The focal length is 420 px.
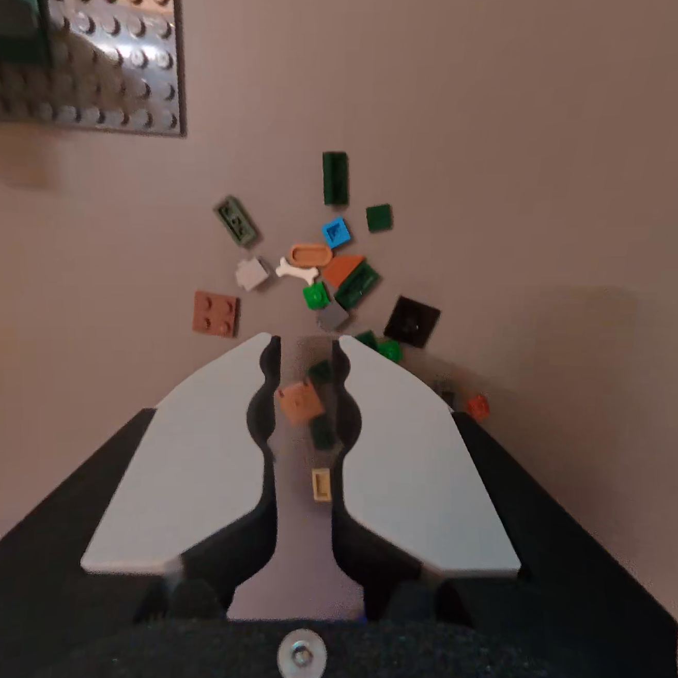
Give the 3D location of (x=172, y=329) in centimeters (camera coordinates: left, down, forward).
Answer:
(6.8, -0.3, 16.4)

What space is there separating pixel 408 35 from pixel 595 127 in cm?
6.5

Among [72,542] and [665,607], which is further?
[665,607]

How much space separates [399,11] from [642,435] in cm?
17.7

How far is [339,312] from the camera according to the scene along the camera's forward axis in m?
0.15

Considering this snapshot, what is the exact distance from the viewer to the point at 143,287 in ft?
0.52

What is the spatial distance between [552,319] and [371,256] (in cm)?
7.1

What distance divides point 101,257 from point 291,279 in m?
0.07

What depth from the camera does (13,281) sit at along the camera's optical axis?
6.21 inches

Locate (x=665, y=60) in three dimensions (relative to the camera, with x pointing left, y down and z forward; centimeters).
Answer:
(-9.5, -8.1, 13.7)

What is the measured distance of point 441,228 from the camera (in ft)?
0.50

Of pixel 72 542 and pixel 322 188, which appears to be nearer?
pixel 72 542

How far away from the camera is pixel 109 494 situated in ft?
0.22

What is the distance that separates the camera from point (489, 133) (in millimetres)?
143

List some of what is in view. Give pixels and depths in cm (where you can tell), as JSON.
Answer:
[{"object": "tan tile", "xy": [321, 484]}, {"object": "green round stud", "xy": [316, 296], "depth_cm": 15.4}, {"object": "grey table", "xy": [565, 116], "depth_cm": 14.2}, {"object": "partly built model", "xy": [114, 8], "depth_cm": 13.0}, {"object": "black square plate", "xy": [411, 321], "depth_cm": 15.8}, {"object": "salmon tile", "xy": [299, 402], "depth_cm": 16.7}]

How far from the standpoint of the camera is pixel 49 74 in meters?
0.13

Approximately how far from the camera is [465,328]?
0.16 meters
